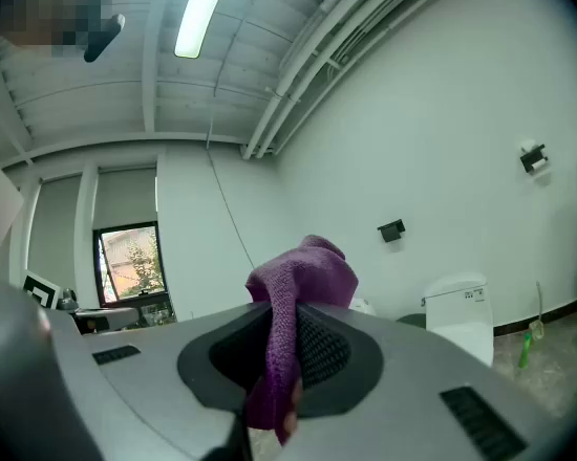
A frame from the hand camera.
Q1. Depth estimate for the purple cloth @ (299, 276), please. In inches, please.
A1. 4.4 in

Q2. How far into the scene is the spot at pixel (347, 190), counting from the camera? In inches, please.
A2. 57.1 in

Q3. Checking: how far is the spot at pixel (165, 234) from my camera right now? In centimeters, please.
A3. 124.6 cm

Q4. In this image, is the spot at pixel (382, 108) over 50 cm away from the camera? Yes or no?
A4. Yes

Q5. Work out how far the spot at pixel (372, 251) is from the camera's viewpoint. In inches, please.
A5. 53.5 in

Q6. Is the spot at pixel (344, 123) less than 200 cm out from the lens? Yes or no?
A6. Yes

